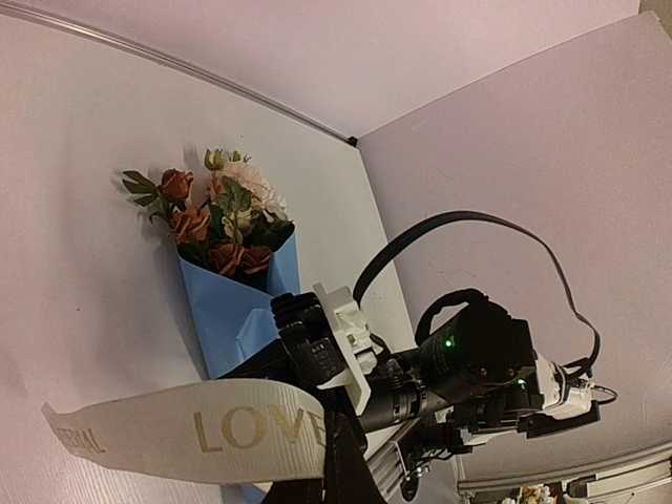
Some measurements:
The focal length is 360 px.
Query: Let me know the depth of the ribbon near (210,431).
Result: 0.084 m
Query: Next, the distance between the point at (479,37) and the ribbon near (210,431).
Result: 0.839 m
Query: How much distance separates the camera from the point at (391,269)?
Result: 0.894 m
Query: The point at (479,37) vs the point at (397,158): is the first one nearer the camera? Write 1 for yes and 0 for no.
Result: 1
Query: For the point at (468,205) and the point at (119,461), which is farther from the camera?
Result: the point at (468,205)
